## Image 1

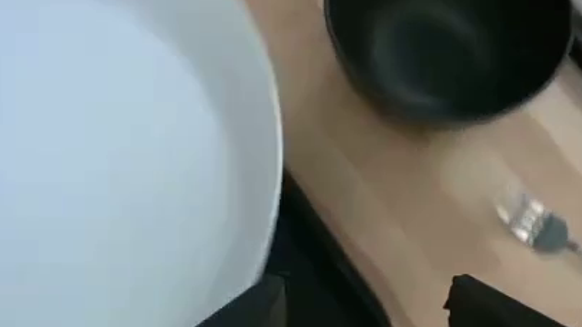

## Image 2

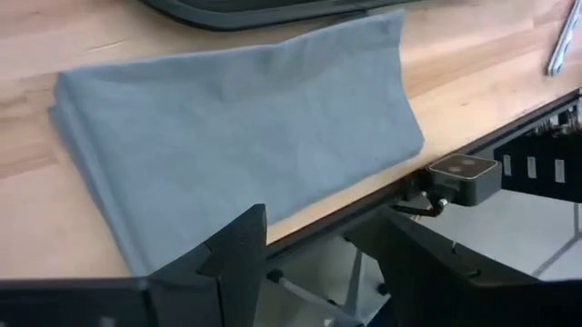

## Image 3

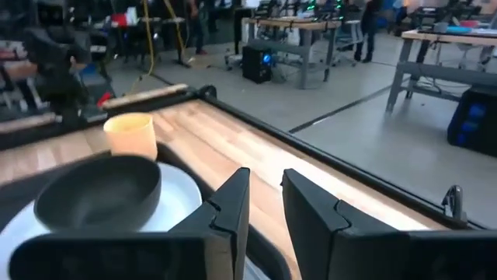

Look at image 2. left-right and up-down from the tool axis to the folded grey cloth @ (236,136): Left by 0.051 m; up by 0.004 m
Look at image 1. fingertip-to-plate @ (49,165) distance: 0.183 m
